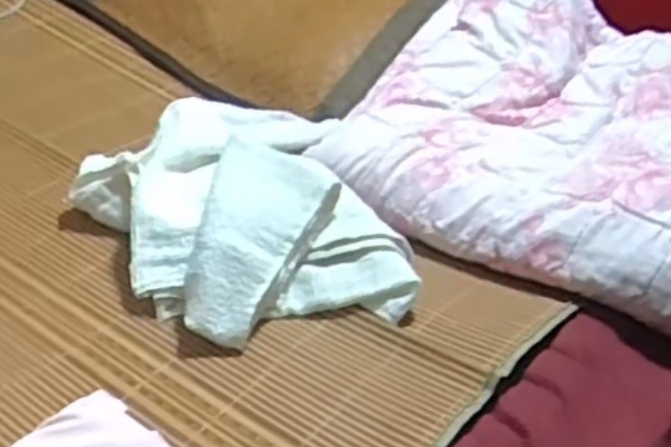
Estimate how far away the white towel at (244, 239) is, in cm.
78.0
